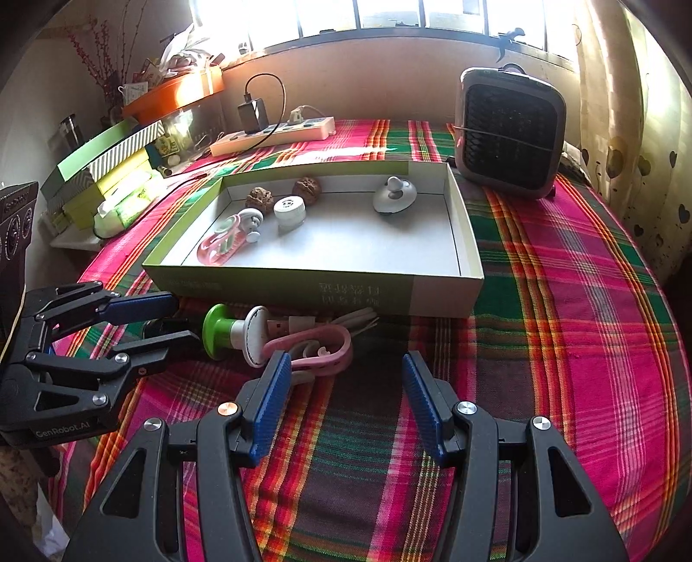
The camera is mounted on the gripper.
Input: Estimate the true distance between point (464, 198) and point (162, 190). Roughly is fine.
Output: 47 centimetres
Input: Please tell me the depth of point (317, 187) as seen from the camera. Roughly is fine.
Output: 23 centimetres
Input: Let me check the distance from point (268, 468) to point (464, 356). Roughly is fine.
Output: 12 centimetres
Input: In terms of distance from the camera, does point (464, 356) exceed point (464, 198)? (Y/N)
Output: N
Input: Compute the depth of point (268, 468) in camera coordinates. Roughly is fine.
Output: 11 centimetres
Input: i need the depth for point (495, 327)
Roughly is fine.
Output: 14 centimetres
